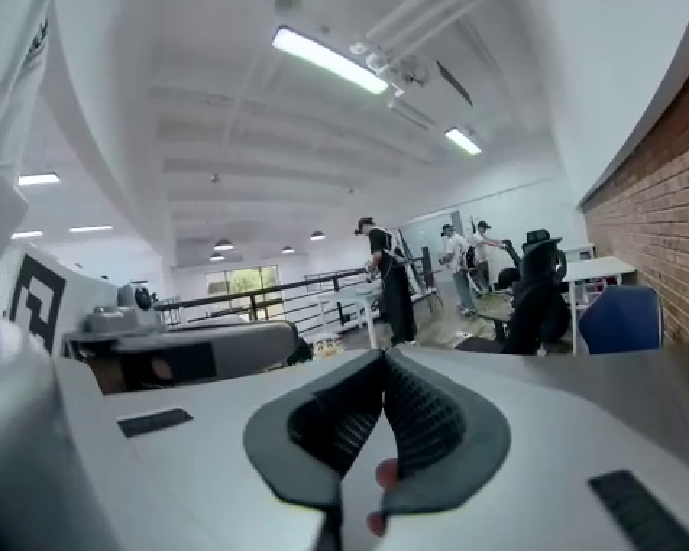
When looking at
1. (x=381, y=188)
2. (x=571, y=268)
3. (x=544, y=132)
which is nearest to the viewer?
(x=571, y=268)

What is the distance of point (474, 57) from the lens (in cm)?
152.9

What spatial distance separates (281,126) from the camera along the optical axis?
327.8 cm

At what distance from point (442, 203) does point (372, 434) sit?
5.87m

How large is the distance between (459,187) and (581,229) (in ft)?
9.81

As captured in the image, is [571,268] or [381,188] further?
[381,188]

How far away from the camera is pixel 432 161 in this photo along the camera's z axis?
4.81 meters

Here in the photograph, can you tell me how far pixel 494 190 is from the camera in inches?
157.90

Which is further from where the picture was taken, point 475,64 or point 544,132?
point 544,132

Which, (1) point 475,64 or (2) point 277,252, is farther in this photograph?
(2) point 277,252

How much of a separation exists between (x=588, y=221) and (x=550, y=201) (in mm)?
1085

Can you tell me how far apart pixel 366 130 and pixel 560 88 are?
3.22 metres

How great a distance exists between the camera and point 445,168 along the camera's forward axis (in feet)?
16.05

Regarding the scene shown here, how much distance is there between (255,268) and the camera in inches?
255.94

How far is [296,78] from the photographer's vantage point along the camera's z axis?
7.046 feet

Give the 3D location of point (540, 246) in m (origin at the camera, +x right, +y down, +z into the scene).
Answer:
(0.749, -0.091, 0.638)

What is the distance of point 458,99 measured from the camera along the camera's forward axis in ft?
6.03

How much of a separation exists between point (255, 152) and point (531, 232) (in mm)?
5182

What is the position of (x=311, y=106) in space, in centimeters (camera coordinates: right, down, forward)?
(-58.2, -247.8, 272.9)

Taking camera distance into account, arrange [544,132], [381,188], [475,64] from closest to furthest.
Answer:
[475,64]
[544,132]
[381,188]

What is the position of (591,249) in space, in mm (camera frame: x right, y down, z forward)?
(3995, -276, 2227)

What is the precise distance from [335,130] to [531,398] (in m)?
4.05

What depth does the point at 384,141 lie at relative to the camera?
384.0 centimetres
